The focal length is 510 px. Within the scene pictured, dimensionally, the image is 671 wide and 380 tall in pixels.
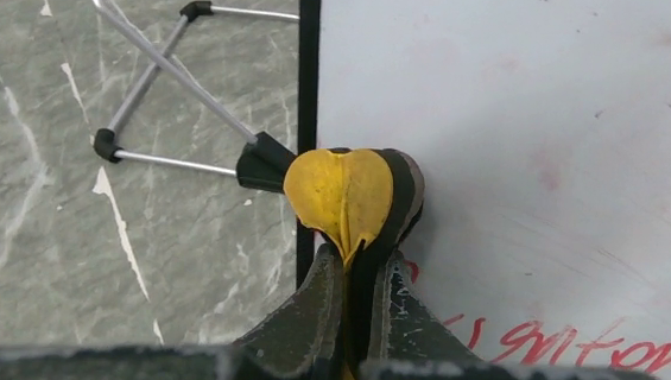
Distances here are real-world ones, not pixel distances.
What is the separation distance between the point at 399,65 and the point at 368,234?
0.04 m

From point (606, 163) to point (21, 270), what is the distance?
0.977 ft

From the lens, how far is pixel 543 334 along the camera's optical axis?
0.16 metres

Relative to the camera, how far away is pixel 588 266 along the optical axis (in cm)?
14.7

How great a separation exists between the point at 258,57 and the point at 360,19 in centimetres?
26.5

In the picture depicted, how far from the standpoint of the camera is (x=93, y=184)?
1.075ft

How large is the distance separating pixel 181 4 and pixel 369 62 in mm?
340

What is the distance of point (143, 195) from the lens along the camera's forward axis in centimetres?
32.0

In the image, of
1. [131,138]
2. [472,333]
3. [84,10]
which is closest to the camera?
[472,333]

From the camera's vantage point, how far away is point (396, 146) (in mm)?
144

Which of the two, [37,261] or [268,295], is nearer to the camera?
[268,295]

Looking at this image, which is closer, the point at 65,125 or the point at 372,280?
the point at 372,280

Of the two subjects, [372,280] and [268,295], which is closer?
[372,280]

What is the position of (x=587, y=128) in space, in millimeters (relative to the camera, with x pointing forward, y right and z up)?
(130, 67, 16)

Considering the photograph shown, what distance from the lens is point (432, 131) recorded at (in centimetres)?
14.0

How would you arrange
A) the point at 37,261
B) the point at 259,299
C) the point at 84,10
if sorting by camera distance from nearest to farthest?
the point at 259,299, the point at 37,261, the point at 84,10

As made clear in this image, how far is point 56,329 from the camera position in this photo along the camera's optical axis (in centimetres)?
27.4

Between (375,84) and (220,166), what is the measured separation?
20.6 cm

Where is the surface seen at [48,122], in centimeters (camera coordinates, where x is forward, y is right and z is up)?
(36.1, -18.9, 4.4)

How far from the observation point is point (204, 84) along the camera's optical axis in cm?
37.1

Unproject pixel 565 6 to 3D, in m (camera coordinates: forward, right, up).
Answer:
(0.120, 0.056, 0.045)

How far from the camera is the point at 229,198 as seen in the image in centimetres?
31.3
